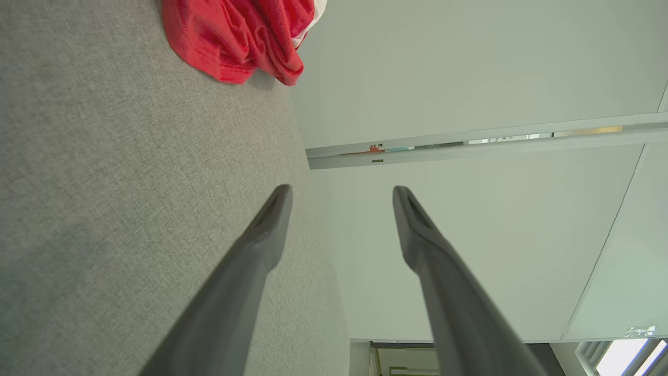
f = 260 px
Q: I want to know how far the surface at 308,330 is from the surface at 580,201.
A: 0.901 m or so.
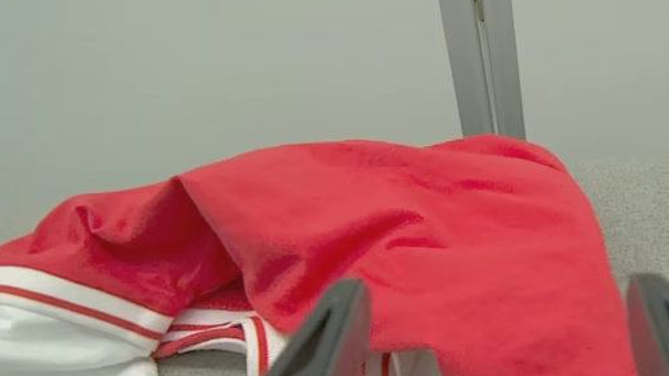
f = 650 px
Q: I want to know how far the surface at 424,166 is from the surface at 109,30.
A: 0.642 m or so.
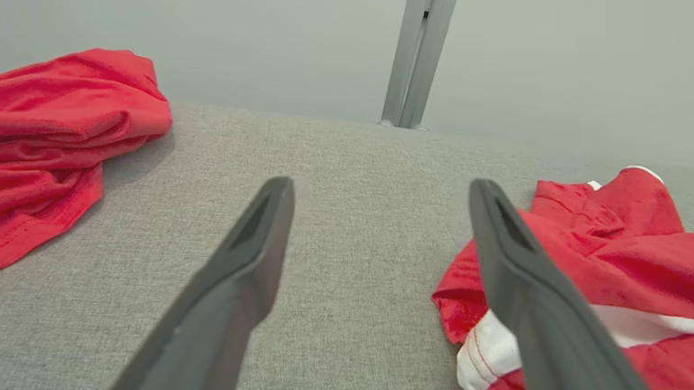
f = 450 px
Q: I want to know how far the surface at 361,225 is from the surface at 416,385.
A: 0.116 m or so.
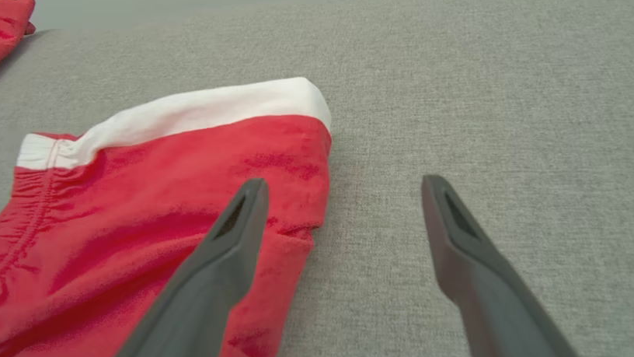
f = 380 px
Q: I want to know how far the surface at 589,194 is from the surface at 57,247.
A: 0.226 m or so.
